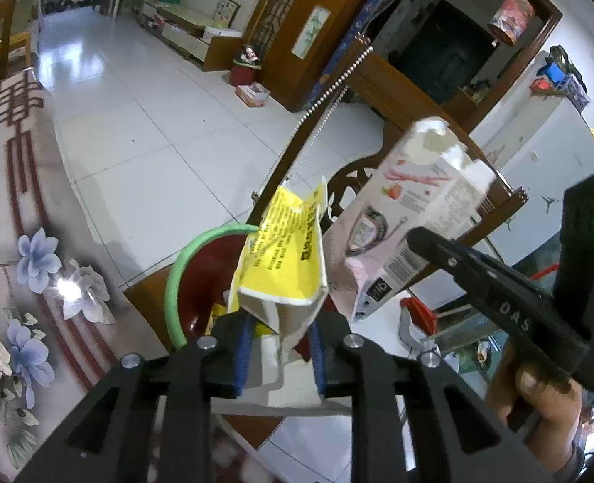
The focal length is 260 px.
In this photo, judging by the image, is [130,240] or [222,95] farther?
[222,95]

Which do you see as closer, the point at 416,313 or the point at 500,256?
the point at 500,256

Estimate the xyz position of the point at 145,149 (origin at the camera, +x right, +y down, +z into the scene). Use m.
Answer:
(-0.814, -0.488, 1.138)

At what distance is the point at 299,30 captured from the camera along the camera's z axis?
1531mm

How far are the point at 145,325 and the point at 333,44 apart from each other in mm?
2207

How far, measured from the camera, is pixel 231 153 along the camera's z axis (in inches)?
56.00

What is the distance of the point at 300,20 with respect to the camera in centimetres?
146.8

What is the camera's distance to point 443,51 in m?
2.343

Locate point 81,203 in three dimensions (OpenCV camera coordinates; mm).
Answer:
(-951, -156, 827)

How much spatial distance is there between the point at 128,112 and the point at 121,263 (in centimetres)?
106.3

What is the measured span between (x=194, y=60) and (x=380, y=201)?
2604 millimetres

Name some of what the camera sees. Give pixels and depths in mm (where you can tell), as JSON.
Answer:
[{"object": "torn yellow carton", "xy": [285, 254], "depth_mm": 109}, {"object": "floral cloth", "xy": [2, 217]}, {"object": "Glico box", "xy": [405, 209], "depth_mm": 150}]

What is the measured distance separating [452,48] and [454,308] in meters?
3.398

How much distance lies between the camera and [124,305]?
0.187 m

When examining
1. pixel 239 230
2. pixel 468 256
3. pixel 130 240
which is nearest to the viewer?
pixel 468 256

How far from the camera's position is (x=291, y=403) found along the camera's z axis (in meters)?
0.092

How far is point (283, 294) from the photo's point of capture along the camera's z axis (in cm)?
8.9

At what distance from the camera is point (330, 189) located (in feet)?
1.630
